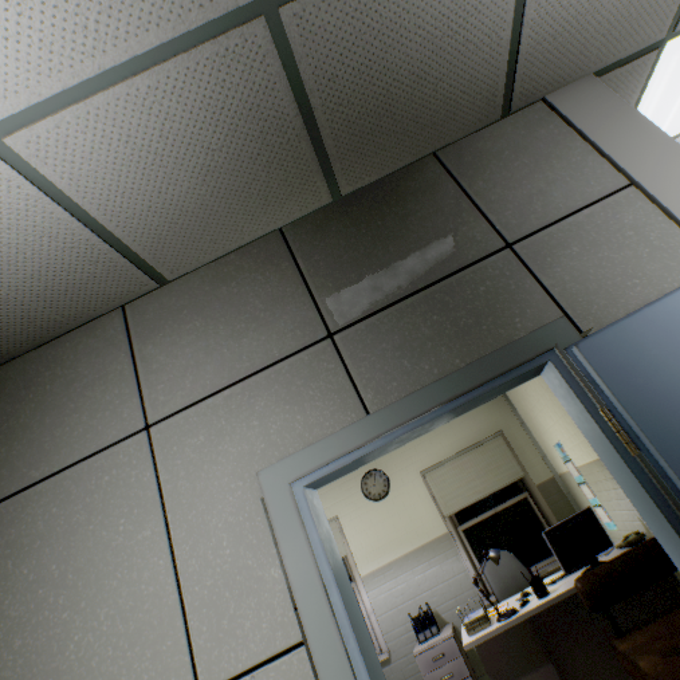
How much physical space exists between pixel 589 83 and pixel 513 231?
3.30ft

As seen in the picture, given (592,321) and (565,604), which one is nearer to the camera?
(592,321)

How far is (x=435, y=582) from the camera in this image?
5.89 metres

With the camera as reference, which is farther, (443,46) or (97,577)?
(97,577)

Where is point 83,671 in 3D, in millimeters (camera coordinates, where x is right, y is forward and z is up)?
(-920, 1705, -1188)

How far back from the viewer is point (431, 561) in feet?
19.6

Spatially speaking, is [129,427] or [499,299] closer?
[499,299]

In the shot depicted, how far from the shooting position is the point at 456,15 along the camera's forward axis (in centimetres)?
159

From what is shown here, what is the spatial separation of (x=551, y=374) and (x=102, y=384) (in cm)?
205

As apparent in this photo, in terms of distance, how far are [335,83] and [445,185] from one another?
764 millimetres

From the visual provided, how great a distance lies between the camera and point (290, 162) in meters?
1.90

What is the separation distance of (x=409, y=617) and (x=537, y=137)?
561 cm

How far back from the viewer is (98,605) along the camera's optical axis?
1777mm

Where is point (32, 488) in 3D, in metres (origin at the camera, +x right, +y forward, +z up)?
(-1.35, 2.03, -0.65)

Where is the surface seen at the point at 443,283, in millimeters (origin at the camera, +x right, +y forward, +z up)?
(476, 1924, 264)

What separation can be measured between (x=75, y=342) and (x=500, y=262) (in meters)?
2.15

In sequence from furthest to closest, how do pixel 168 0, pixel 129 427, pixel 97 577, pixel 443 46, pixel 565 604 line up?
1. pixel 565 604
2. pixel 129 427
3. pixel 97 577
4. pixel 443 46
5. pixel 168 0

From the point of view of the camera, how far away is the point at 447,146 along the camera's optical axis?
2207mm

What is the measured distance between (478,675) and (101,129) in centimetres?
668

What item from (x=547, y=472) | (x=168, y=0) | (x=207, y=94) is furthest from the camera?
(x=547, y=472)

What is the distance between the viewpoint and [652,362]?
58.6 inches

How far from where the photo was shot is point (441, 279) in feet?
6.34

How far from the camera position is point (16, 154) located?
1.47 m
